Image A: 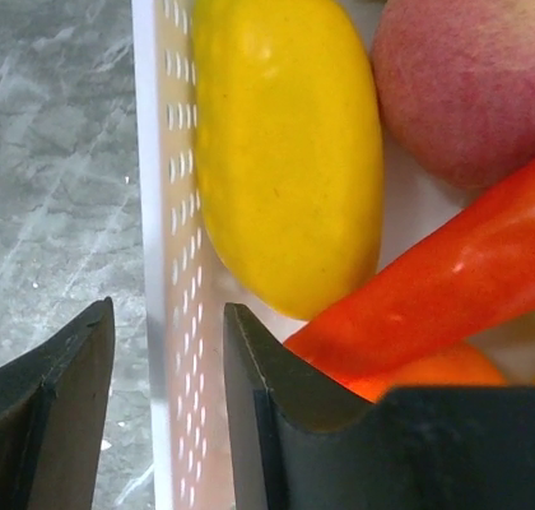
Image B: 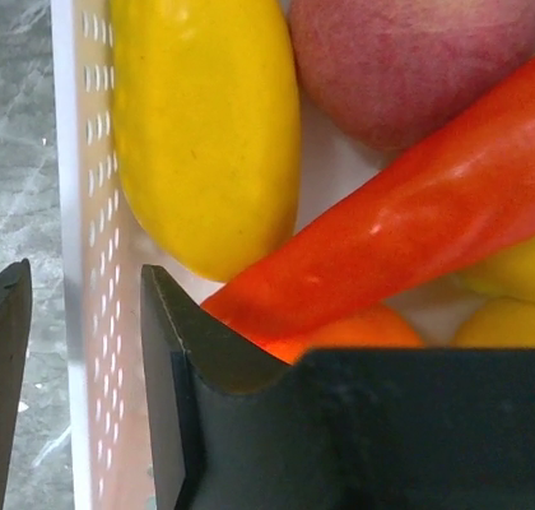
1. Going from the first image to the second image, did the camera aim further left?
No
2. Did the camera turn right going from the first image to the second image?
Yes
